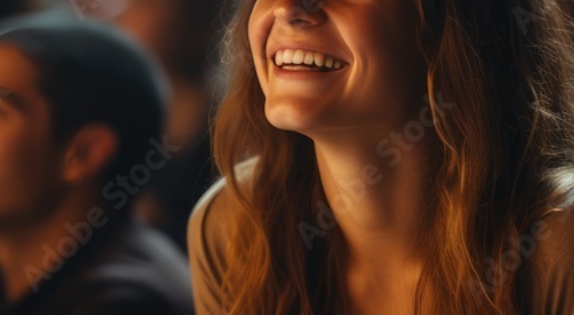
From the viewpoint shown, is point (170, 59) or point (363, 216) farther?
point (170, 59)

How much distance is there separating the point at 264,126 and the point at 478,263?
0.47 m

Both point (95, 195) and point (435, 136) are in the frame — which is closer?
point (435, 136)

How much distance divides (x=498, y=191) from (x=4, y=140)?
1218 millimetres

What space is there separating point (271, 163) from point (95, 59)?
78 centimetres

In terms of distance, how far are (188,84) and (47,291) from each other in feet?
5.45

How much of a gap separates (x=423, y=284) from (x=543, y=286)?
202mm

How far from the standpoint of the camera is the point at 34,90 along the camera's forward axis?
2513 millimetres

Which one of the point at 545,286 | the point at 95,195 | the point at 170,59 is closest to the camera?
the point at 545,286

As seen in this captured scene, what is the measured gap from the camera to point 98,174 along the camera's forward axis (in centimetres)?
253

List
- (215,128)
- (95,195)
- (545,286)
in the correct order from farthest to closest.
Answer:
(95,195) → (215,128) → (545,286)

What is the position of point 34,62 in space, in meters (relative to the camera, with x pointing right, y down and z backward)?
(-0.58, -0.22, -2.53)

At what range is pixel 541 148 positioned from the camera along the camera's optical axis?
69.1 inches

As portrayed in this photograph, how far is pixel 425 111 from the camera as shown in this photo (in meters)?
1.76

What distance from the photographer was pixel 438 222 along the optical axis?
1.77 m

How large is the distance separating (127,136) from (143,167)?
0.27ft

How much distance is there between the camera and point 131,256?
2.49 m

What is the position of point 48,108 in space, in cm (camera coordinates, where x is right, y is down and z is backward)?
(-55, -11, -251)

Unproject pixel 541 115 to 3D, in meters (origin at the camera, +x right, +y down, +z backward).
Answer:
(0.39, -0.07, -1.74)

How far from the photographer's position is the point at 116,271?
7.97ft

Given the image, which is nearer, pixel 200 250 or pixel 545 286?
pixel 545 286

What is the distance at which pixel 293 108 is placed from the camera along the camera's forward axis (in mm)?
1694

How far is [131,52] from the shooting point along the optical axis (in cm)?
263
